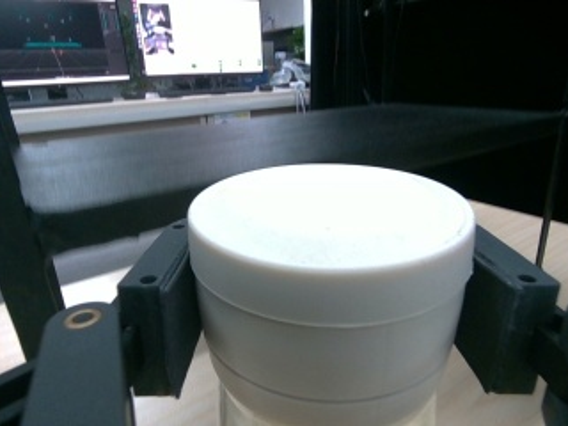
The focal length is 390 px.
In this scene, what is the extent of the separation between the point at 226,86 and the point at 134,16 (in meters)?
0.448

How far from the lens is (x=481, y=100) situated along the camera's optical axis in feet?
3.491

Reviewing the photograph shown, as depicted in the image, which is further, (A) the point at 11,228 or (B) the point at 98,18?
(B) the point at 98,18

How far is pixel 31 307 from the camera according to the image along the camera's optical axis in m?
0.143

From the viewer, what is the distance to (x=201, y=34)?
1.631 metres

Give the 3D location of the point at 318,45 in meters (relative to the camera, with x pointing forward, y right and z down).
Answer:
(1.388, 0.125, -0.606)

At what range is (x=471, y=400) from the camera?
254 millimetres

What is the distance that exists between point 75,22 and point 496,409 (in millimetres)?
1673

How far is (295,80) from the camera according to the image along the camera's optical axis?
172.5 cm

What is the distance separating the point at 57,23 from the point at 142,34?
0.291m

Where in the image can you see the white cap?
(331,247)

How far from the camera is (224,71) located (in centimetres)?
172.8

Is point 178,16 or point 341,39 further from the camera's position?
point 178,16

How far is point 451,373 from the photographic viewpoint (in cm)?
27.8

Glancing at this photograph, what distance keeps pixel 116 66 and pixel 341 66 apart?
0.870m

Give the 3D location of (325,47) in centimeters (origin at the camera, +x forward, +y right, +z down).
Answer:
(137.0, 14.9, -59.2)

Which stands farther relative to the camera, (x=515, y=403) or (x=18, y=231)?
(x=515, y=403)

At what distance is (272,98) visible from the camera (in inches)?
60.62
